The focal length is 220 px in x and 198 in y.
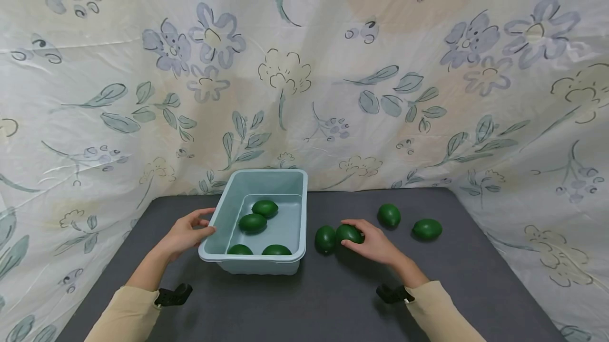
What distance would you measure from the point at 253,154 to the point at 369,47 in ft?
1.239

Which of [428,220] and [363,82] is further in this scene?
[428,220]

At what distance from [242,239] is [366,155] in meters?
0.431

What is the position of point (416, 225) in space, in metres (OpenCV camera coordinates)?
(0.300, 0.160, 0.588)

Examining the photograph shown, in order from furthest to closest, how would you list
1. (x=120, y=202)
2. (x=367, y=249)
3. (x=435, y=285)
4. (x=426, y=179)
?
1. (x=426, y=179)
2. (x=120, y=202)
3. (x=367, y=249)
4. (x=435, y=285)

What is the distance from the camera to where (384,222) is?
618mm

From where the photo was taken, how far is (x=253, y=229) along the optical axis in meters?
0.616

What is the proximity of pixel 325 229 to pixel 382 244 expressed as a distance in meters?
0.163

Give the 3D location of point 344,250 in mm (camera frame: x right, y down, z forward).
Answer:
(108, 230, 580)

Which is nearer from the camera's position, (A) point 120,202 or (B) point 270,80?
(B) point 270,80

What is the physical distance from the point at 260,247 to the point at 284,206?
0.518 feet

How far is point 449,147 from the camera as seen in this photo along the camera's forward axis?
2.030 ft

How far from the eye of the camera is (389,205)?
63.4 cm

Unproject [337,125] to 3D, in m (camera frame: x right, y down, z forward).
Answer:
(0.085, -0.126, 0.557)

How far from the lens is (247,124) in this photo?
537 millimetres

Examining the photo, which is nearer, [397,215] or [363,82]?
[363,82]

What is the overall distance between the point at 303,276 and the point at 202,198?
47.5 centimetres

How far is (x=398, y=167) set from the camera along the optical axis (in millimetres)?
670

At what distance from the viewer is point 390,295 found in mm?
419

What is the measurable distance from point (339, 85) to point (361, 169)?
0.292m

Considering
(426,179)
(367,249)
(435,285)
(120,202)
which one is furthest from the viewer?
(426,179)

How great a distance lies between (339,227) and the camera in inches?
21.12

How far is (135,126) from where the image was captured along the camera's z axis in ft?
1.625
